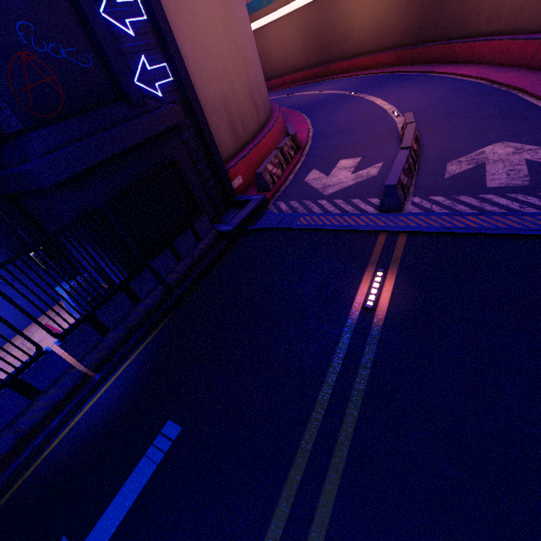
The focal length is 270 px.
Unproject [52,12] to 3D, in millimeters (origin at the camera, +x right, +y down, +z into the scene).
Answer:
(-4756, -5642, 5910)

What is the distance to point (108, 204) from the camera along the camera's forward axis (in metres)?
6.89

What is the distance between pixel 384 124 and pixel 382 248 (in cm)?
1071

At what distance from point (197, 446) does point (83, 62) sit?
8769 millimetres

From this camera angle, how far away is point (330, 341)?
17.0ft

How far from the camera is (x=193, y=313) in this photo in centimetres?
699

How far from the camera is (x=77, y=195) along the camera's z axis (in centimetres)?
629

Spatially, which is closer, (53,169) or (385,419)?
(385,419)

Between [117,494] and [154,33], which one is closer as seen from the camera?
[117,494]

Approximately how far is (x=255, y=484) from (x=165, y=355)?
339 cm

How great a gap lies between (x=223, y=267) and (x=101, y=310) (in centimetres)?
334

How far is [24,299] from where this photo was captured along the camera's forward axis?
8.33 metres

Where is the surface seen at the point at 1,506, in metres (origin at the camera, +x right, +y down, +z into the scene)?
(-4.56, 4.00, 4.58)

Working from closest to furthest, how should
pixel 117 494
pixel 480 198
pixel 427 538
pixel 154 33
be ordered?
pixel 427 538 < pixel 117 494 < pixel 480 198 < pixel 154 33

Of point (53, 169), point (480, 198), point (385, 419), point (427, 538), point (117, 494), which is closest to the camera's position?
point (427, 538)

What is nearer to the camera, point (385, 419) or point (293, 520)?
point (293, 520)

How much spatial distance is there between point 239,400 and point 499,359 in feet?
13.8

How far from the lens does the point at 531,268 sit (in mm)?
5156

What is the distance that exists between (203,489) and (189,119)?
9.94 meters

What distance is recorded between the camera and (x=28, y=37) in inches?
221

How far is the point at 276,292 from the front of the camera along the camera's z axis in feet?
21.9

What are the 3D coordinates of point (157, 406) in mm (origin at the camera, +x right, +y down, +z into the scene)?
(-2167, 2606, 5195)

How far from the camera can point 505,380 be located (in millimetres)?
3879
